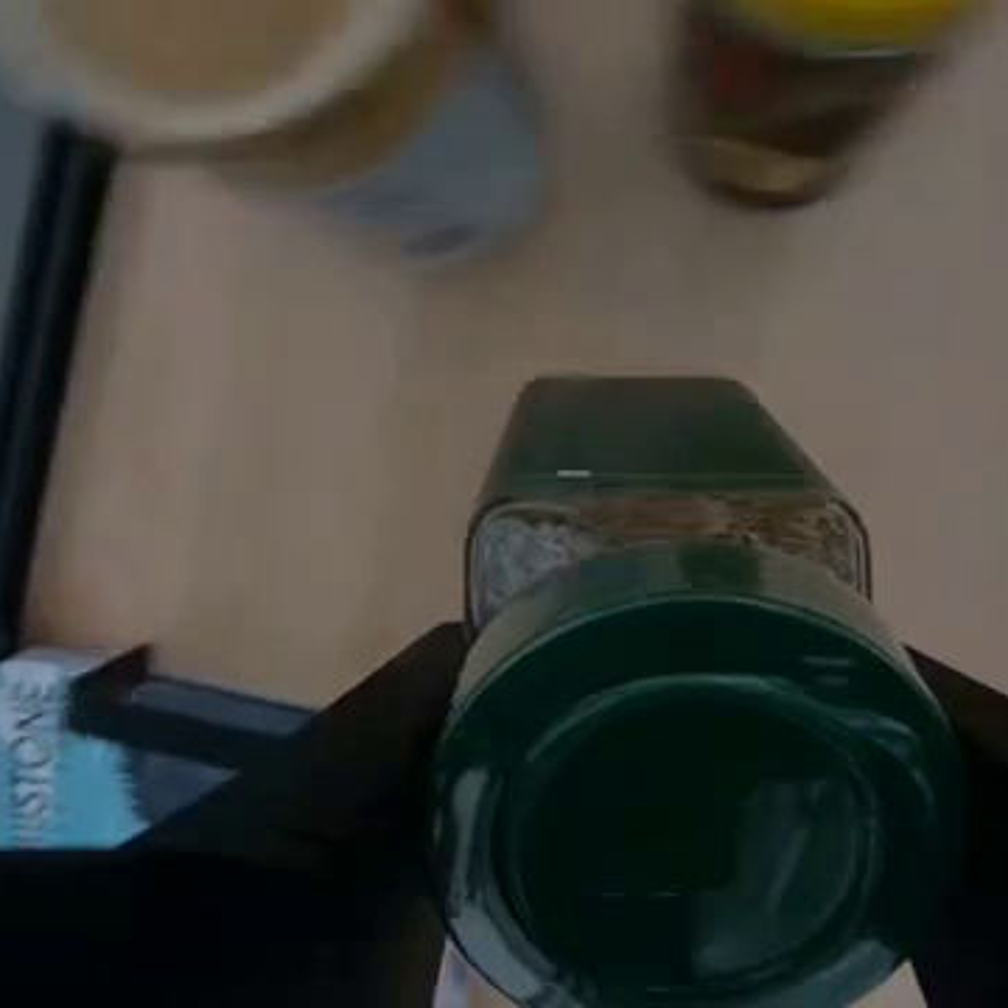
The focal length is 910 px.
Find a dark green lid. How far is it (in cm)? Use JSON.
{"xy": [701, 796], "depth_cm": 7.7}
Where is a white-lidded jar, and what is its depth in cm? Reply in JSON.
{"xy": [351, 99], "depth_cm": 10.8}
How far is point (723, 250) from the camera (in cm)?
34.7
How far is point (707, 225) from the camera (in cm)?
34.6
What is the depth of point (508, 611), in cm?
8.4
